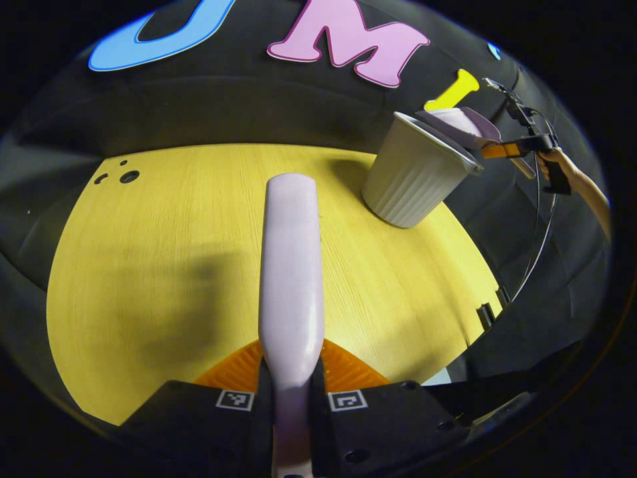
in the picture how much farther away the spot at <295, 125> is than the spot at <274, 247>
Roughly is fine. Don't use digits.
Thirty-nine centimetres
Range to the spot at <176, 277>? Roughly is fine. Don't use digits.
Twenty-six centimetres
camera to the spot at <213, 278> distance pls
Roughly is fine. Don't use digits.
Twenty-eight centimetres
